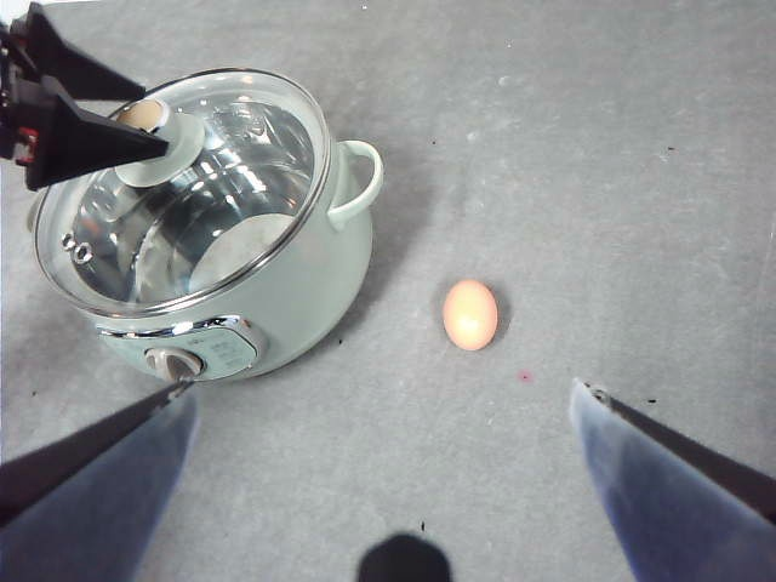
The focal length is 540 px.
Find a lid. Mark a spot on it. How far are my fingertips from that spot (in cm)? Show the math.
Where the fingertips would meet: pixel (397, 394), depth: about 13.4 cm
Lid: pixel (249, 159), depth: about 48.0 cm
Forward = object depth - fingertip depth = 48.0 - 13.4 = 34.6 cm
Right of the fingertips: about -13.0 cm
Down from the fingertips: about -14.0 cm
Straight-line distance = sqrt(forward^2 + right^2 + down^2) = sqrt(34.6^2 + (-13.0)^2 + (-14.0)^2) = 39.5 cm
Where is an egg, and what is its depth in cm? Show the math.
Location: (472, 313)
Edge pixels: (470, 279), (470, 351)
Size in pixels = 351 - 279 = 72 px
True size: about 5.7 cm
Distance = focal length * true size / size in pixels = 540 * 5.7 / 72 = 42.8 cm
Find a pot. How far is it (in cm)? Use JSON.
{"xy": [304, 285], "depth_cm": 39.7}
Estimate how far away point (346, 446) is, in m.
0.42
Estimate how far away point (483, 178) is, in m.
0.52
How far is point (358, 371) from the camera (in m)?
0.45
